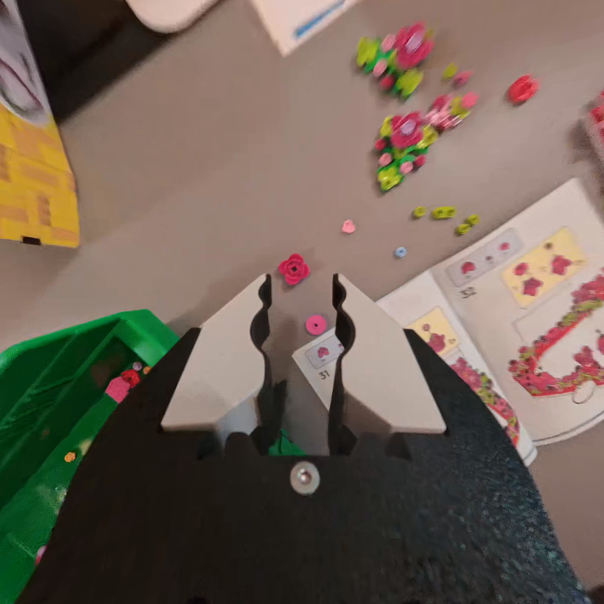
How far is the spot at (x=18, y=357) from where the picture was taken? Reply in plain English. The spot at (x=18, y=357) has a depth from the camera of 4.6 in.
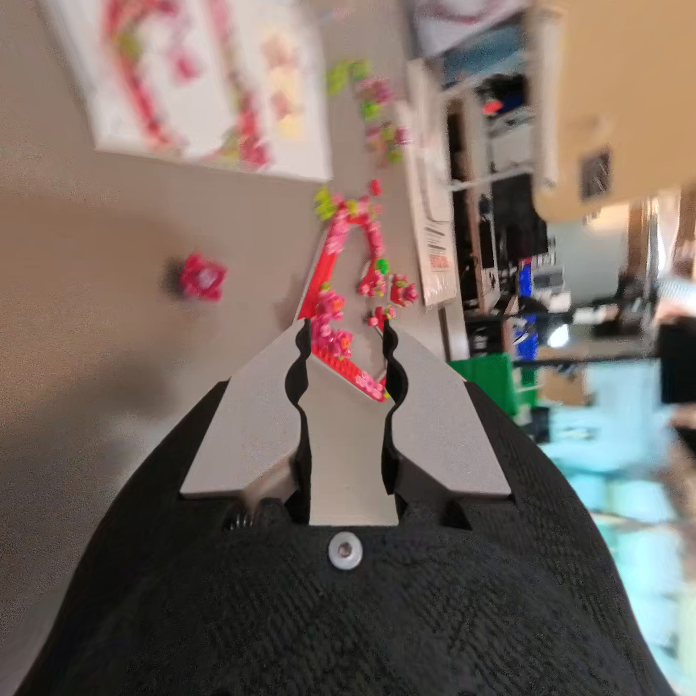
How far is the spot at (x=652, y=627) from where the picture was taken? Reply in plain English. The spot at (x=652, y=627) has a depth from the camera of 162.1 in.
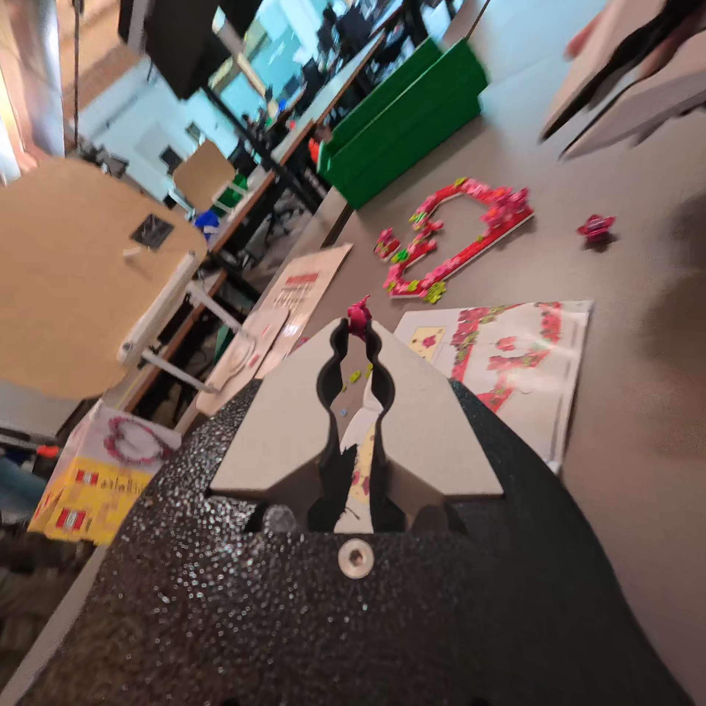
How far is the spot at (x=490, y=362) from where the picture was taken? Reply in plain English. The spot at (x=490, y=362) has a depth from the camera of 9.4 in.
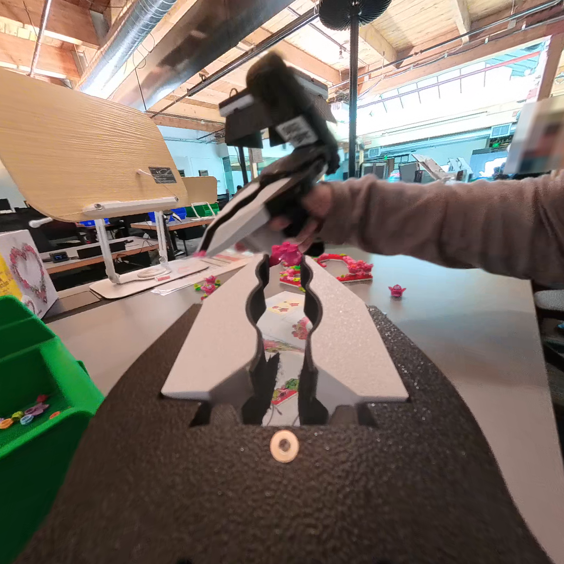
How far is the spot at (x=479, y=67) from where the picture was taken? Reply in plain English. The spot at (x=479, y=67) has a depth from the camera of 183.9 in.
